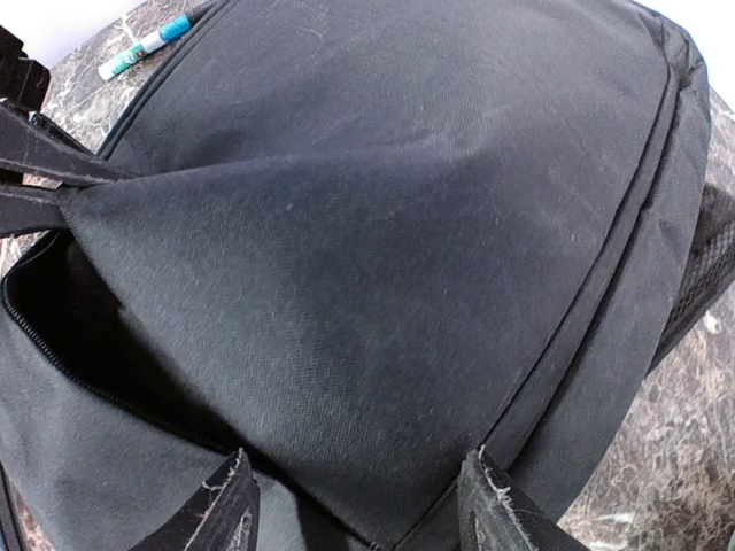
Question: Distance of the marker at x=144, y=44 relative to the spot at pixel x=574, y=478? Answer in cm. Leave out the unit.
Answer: 50.7

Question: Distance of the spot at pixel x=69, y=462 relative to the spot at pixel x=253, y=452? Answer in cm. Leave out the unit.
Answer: 7.5

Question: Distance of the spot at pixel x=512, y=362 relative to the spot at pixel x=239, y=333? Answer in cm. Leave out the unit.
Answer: 7.7

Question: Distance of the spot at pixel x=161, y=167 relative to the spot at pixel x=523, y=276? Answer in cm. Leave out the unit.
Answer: 15.2

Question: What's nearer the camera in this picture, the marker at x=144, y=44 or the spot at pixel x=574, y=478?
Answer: spot at pixel x=574, y=478

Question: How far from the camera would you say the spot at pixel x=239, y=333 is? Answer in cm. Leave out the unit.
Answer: 9.3

